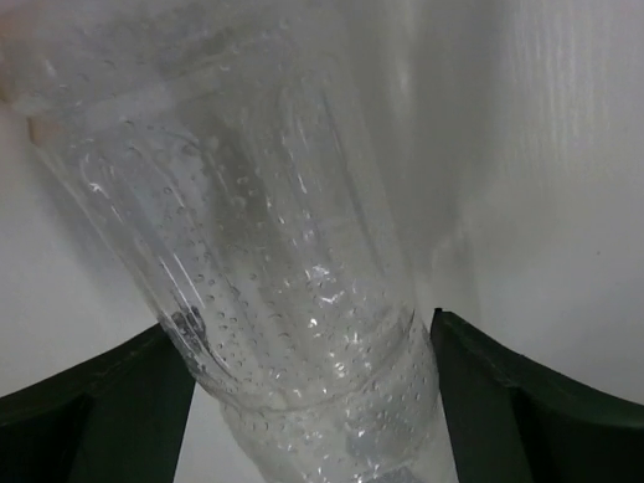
Next: the surface at (27, 191) or the surface at (153, 404), which is closer to the camera?
Answer: surface at (153, 404)
What's the depth to the surface at (597, 155)? In millimetres, please. Digits only.
Answer: 140
please estimate depth for the surface at (480, 428)
In millimetres, please. Digits only.
Answer: 97
For this image, is the camera closer to the surface at (411, 234) or not, when compared with the surface at (25, 11)? (yes/no)
Answer: no
What's the depth to the surface at (46, 394)? In millimetres, please. Digits only.
Answer: 83
